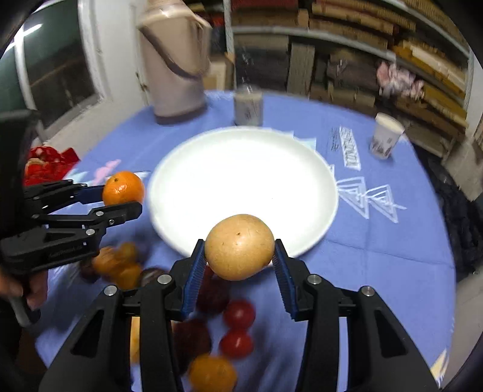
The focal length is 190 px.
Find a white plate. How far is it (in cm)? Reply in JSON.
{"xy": [223, 173], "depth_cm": 29.5}
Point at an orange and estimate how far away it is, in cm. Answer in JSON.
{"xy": [124, 187], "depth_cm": 15.6}
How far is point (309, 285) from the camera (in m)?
0.07
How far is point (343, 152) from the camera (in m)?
0.34
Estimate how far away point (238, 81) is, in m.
1.23
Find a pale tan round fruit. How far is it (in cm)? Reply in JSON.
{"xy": [240, 244], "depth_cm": 10.2}
